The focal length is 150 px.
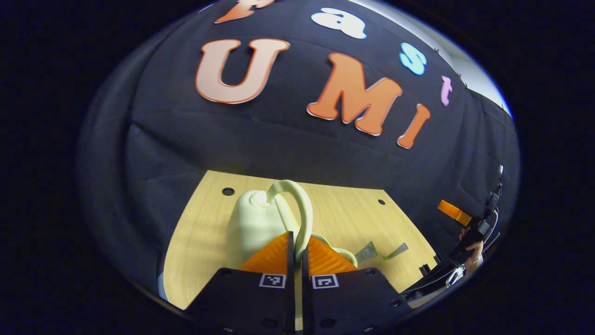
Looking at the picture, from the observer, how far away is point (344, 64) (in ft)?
1.287

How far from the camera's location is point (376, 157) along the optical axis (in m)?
0.697

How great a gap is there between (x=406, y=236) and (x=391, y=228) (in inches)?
4.80

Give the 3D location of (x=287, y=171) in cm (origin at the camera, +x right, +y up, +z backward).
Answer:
(-4.3, -1.1, -74.2)

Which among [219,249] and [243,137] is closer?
[219,249]

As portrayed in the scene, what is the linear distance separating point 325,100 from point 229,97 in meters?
0.371

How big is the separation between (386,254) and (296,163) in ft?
2.110

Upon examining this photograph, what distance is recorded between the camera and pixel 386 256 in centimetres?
44.3

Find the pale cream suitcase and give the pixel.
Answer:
[254, 223]

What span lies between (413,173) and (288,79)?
973 millimetres

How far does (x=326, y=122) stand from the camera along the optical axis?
1.889 ft

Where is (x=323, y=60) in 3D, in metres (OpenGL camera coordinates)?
(0.096, 0.445, -0.390)

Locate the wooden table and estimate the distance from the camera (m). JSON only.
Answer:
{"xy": [204, 232], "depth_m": 0.391}

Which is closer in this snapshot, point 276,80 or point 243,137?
point 276,80

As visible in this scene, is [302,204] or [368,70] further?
[368,70]

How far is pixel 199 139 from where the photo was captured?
558 mm

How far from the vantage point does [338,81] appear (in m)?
0.452

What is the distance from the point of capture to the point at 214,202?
534 millimetres

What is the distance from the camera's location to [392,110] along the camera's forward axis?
513mm
